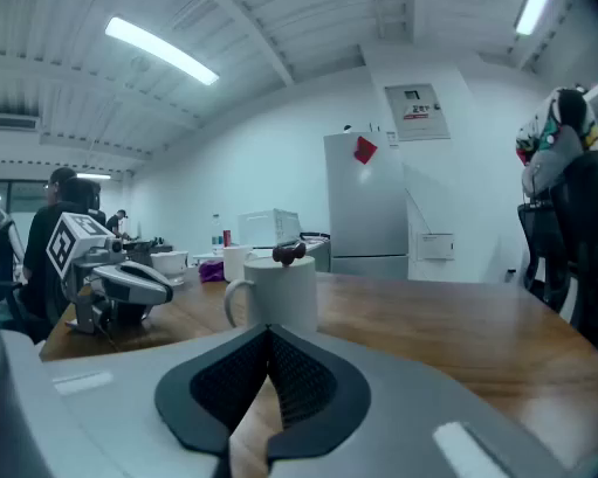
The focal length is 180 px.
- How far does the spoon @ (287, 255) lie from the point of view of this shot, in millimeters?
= 151
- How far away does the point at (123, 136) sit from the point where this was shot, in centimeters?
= 213
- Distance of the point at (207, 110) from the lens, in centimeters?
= 211
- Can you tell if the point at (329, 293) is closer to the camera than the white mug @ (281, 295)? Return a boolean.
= False
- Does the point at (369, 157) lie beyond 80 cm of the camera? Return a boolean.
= True
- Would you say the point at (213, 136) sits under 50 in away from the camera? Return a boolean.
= False
